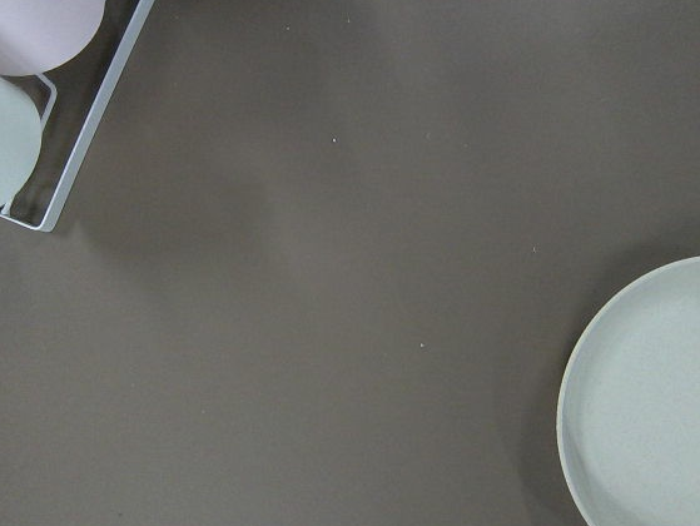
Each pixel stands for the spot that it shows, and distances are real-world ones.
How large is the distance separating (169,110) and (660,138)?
0.314m

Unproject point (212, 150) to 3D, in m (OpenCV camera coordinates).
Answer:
(-0.088, -0.071, 0.371)

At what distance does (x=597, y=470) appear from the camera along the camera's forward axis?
0.363 metres

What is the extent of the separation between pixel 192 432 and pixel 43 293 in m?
0.129

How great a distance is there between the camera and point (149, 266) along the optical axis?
0.367 metres

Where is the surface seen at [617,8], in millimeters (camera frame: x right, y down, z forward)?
(173, -165, 379)

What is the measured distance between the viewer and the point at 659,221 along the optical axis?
1.224 feet

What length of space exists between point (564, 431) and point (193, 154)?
11.34 inches

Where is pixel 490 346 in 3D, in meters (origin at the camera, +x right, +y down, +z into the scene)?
(0.088, 0.052, 0.367)

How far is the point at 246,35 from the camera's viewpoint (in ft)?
1.230

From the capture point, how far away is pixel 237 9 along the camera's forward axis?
37.6 centimetres

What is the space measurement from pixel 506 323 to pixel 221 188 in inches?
7.87

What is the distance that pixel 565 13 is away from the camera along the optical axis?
378 mm

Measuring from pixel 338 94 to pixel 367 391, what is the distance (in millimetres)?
189

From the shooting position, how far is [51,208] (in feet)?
1.181

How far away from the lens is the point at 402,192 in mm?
371

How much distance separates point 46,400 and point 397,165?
265 millimetres

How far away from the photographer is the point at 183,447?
1.185 ft
